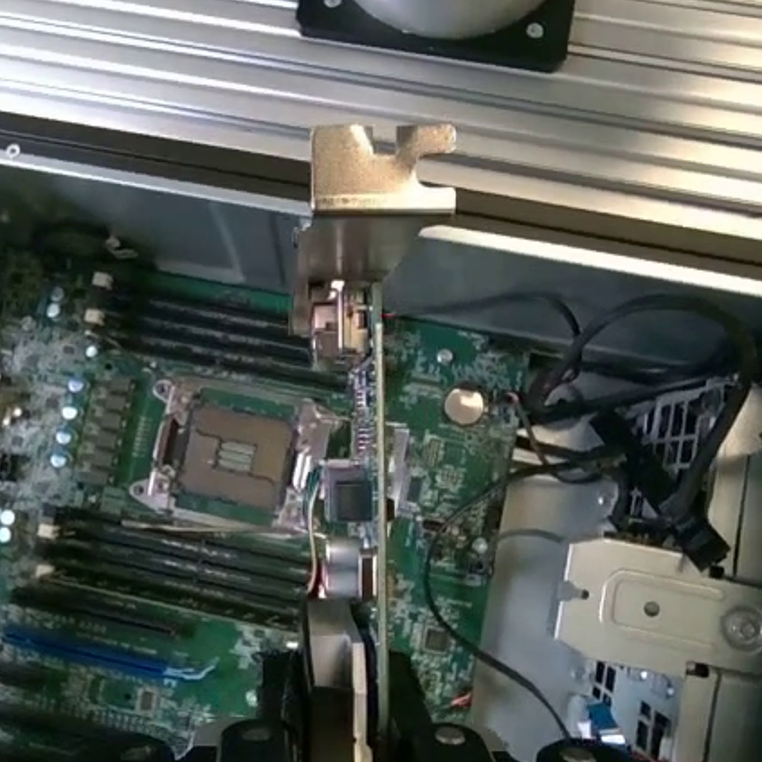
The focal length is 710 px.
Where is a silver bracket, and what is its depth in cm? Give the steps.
Position in the image: (642, 607)
Edges: (658, 672), (682, 554)
Size in the image = sqrt((682 - 658)^2 + (672 - 554)^2) = 120 px
Actual size ≈ 4.8 cm
Distance from the camera = focal length * actual size / size in the image = 710 * 4.8 / 120 = 28.4 cm
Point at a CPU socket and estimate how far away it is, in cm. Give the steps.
Position in the image: (236, 453)
Edges: (157, 439), (309, 475)
Size in the image = sqrt((309 - 157)^2 + (475 - 439)^2) = 156 px
Actual size ≈ 8.4 cm
Distance from the camera = focal length * actual size / size in the image = 710 * 8.4 / 156 = 38.2 cm
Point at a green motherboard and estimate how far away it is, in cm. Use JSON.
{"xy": [161, 427], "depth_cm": 37.7}
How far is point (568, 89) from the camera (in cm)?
41.1
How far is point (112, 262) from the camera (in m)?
0.389
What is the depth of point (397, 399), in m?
0.379
